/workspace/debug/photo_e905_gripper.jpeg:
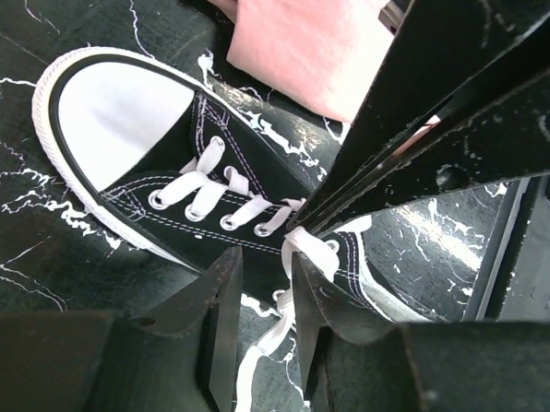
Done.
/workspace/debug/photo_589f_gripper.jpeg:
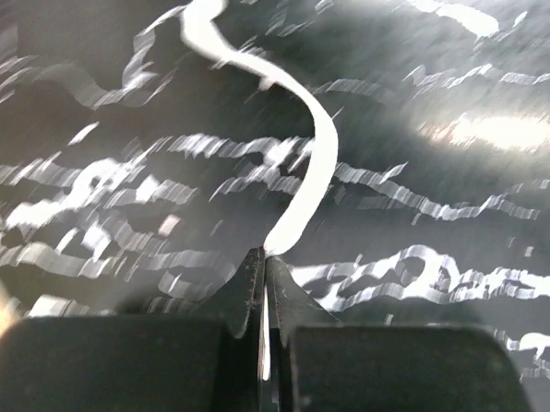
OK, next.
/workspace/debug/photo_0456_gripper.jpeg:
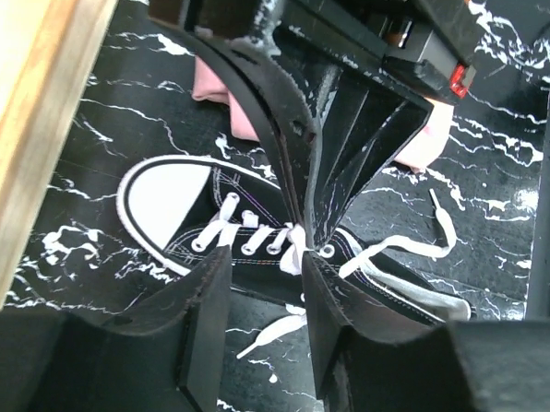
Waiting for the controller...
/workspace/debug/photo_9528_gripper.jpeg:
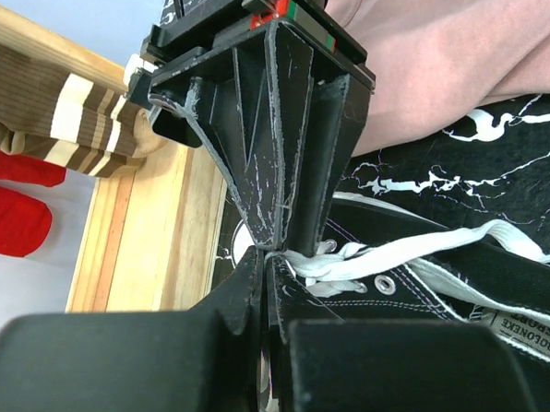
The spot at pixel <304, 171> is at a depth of 14.9 cm.
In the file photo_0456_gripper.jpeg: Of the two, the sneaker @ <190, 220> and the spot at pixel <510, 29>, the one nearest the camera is the sneaker @ <190, 220>.
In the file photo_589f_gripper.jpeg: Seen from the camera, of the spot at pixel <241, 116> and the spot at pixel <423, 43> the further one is the spot at pixel <241, 116>.
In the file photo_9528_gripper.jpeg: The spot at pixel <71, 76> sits 36.8 cm from the camera.
